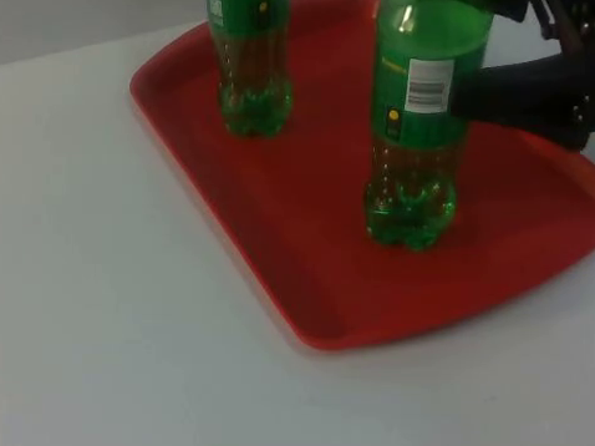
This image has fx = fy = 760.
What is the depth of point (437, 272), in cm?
51.8
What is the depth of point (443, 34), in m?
0.40
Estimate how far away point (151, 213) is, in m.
0.58
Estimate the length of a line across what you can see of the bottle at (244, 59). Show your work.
Real span ≈ 5.3 cm
Edge pixels: (219, 60), (287, 59)
Apparent span = √((287 - 219)² + (60 - 59)²) = 68 px
